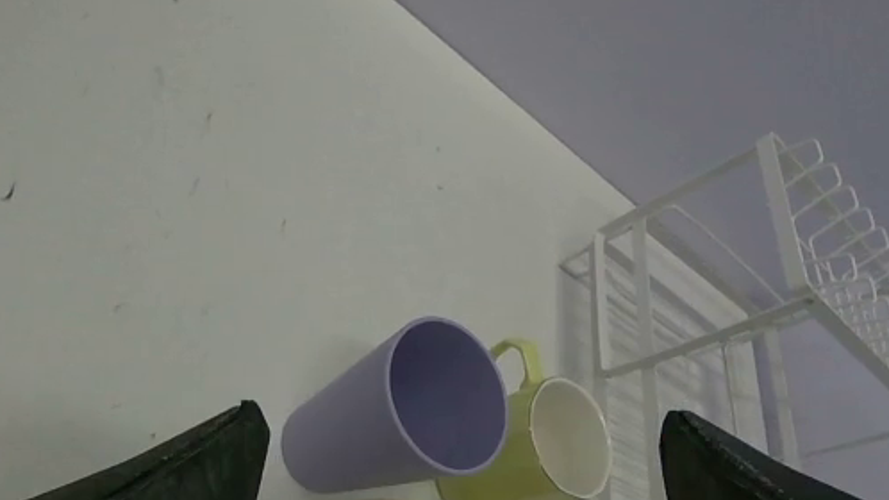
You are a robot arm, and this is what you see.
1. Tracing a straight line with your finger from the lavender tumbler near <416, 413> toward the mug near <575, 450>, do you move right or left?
Right
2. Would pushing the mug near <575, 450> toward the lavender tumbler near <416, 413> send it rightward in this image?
No
